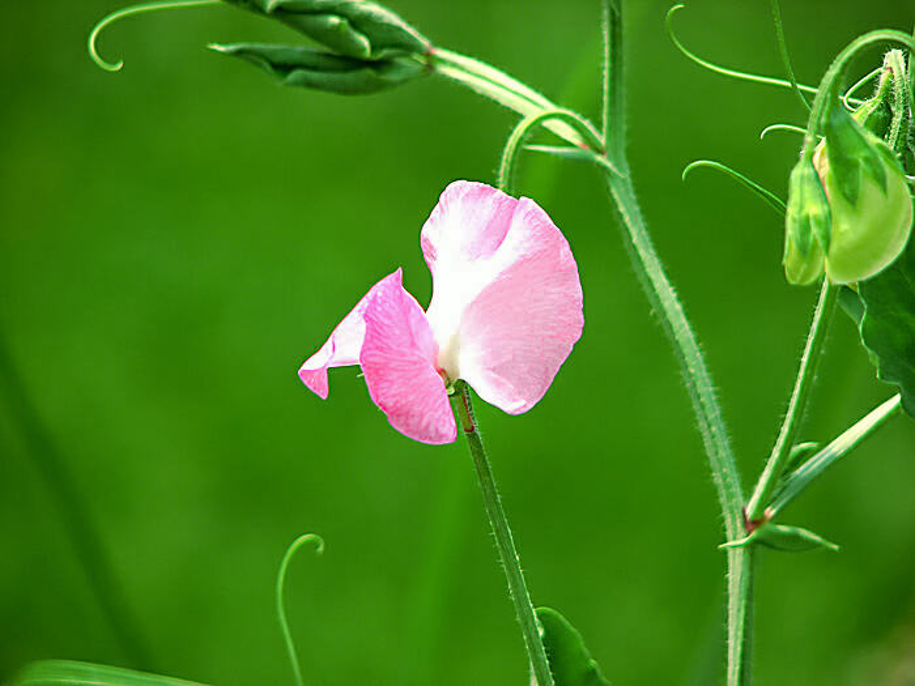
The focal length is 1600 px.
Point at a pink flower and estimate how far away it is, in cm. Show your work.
Location: (465, 315)
Edges: (322, 396), (560, 234)
Size in the image = sqrt((560 - 322)**2 + (396 - 234)**2) = 288 px
True size ~ 3.8 cm
Distance = focal length * true size / size in the image = 1600 * 3.8 / 288 = 21.1 cm
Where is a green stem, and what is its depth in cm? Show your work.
Location: (682, 356)
Edges: (604, 5), (745, 680)
Size in the image = sqrt((745 - 604)**2 + (680 - 5)**2) = 690 px
True size ~ 10.4 cm
Distance = focal length * true size / size in the image = 1600 * 10.4 / 690 = 24.1 cm
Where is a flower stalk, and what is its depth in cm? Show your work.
Location: (794, 404)
Edges: (757, 519), (833, 286)
Size in the image = sqrt((833 - 757)**2 + (519 - 286)**2) = 245 px
True size ~ 3.5 cm
Distance = focal length * true size / size in the image = 1600 * 3.5 / 245 = 22.9 cm
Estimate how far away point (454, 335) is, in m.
0.213
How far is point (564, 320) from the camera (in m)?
0.209
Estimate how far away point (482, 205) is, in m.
0.211
